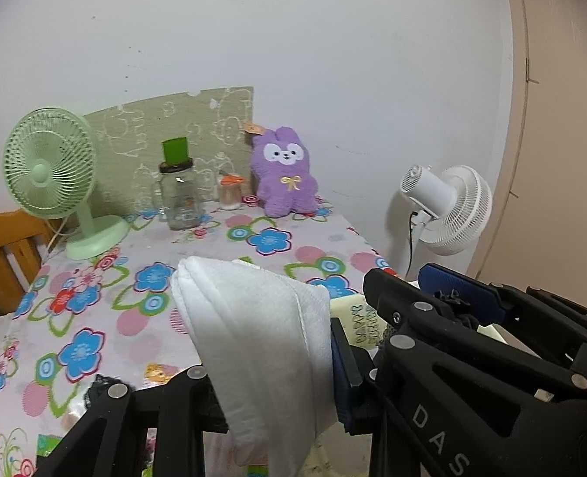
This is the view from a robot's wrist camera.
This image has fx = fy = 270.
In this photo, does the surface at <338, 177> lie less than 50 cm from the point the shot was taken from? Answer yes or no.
No.
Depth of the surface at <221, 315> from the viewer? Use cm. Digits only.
6.6
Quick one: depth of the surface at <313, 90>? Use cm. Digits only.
60.6
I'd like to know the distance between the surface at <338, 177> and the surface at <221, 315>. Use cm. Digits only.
72.9
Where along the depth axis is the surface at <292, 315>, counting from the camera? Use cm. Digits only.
7.8
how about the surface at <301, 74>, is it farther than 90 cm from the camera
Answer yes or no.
No.
